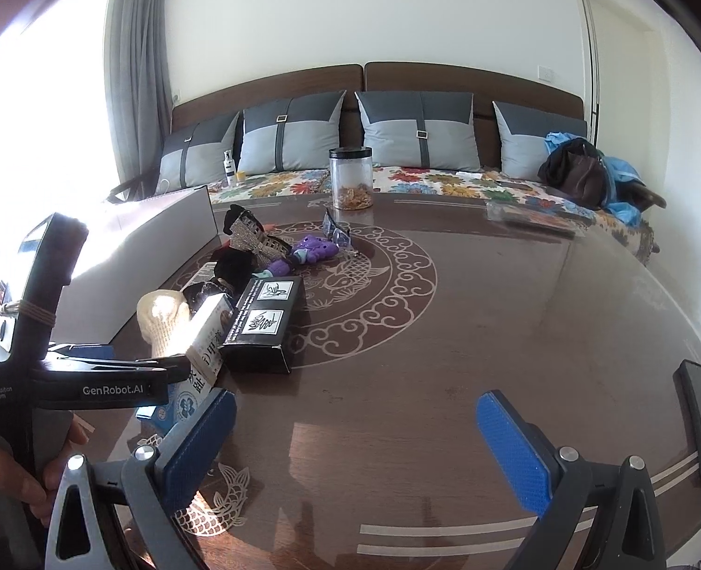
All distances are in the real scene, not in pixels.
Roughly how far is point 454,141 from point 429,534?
137.9 cm

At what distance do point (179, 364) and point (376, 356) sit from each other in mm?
156

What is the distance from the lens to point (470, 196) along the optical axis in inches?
33.31

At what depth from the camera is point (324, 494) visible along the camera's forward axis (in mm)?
140

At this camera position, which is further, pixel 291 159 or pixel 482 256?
pixel 291 159

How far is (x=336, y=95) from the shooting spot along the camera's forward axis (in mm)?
1218

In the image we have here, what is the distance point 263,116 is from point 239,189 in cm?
48.7

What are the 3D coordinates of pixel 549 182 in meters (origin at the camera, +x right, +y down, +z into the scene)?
(0.866, -0.473, 0.981)

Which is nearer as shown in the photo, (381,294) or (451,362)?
(451,362)

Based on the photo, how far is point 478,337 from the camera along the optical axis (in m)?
0.24

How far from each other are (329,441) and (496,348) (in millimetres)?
164

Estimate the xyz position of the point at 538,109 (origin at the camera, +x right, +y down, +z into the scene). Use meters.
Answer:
(0.988, -0.967, 1.079)

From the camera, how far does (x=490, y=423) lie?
89 mm

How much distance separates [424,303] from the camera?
29.2 centimetres

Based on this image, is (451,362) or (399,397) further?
(451,362)

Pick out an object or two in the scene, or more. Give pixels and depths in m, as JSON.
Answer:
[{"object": "glossy dark brown table", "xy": [443, 361], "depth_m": 0.225}]

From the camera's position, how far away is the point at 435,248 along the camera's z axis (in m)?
0.39

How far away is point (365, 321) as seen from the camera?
274 millimetres
